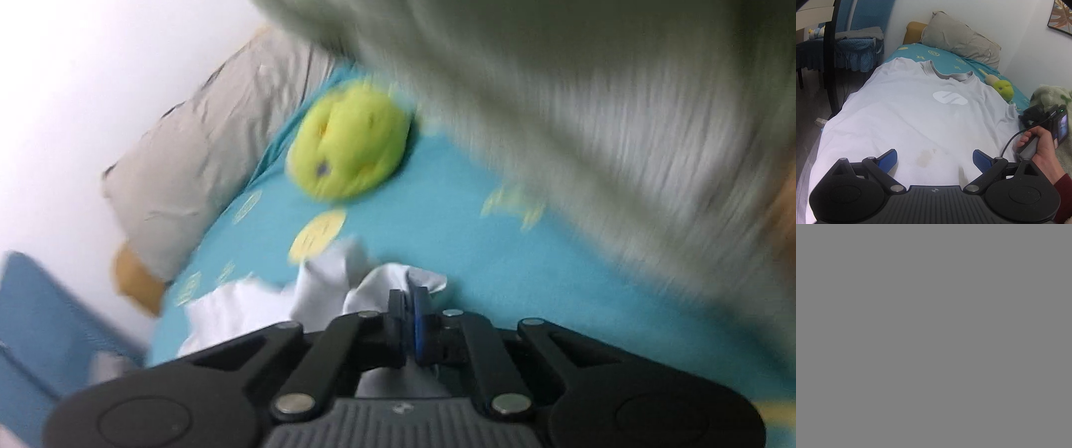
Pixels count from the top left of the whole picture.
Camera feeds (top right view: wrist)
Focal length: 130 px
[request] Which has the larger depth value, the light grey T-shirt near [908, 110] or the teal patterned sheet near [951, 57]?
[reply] the teal patterned sheet
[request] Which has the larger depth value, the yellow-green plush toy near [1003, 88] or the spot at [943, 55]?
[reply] the spot at [943, 55]
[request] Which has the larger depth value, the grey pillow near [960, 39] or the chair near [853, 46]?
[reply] the grey pillow
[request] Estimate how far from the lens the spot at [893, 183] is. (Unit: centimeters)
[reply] 6.4 centimeters
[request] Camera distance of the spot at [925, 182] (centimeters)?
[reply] 16.8 centimeters
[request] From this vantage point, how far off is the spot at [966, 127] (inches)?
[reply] 10.6 inches
